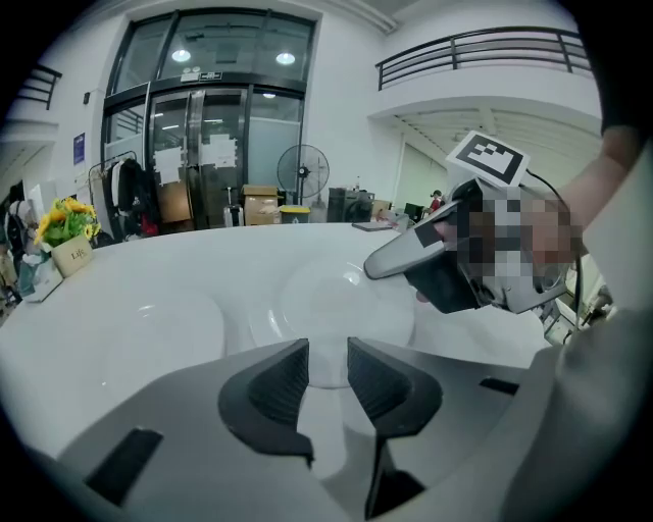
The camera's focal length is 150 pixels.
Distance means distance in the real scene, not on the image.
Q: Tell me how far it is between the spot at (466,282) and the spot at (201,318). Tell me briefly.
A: About 0.26 m apart.
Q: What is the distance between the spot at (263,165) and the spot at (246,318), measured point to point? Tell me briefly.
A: approx 2.89 m
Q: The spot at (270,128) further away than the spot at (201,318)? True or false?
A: True
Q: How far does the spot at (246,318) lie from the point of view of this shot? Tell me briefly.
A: I'd say 0.14 m.
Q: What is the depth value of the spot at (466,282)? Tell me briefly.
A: Roughly 0.11 m.
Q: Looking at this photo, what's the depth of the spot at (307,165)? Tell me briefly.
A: It's 2.27 m away.
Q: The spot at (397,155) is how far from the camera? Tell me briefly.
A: About 2.90 m.
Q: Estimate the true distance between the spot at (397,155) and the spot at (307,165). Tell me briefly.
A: That's roughly 2.22 m.
